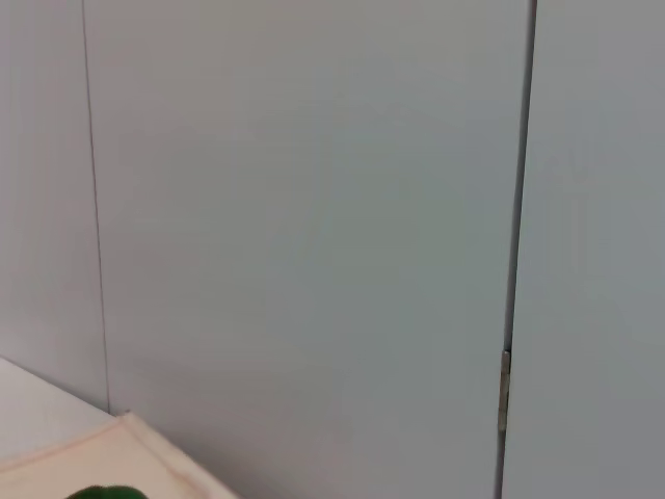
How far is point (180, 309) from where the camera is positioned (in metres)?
0.515

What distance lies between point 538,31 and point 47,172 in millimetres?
493

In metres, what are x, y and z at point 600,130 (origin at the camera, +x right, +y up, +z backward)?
(0.119, 0.055, -0.289)

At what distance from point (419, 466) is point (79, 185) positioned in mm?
400

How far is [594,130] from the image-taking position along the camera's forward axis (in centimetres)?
29.1

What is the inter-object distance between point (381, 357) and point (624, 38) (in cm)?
21.7

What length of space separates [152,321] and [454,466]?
29.5 centimetres

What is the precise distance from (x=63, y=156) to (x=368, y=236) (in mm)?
356

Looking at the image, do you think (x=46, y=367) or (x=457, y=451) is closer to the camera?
(x=457, y=451)

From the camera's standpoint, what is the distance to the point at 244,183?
1.457 feet

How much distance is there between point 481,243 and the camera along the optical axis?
33.4 cm

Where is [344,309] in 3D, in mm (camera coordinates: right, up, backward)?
(3, -37, -401)

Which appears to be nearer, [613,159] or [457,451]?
[613,159]

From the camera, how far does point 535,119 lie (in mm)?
307

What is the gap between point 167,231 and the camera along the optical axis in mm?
510

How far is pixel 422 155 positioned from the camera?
34.9cm

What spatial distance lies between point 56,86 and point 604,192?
1.622 feet

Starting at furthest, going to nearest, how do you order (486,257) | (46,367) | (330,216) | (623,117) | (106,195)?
(46,367) → (106,195) → (330,216) → (486,257) → (623,117)

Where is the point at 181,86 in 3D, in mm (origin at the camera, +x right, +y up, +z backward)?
(-118, 123, -473)

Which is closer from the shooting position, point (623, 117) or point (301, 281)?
point (623, 117)

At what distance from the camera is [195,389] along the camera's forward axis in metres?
0.517

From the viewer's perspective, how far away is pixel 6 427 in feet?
1.933

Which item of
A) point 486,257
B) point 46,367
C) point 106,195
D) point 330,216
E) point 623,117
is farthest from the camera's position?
point 46,367
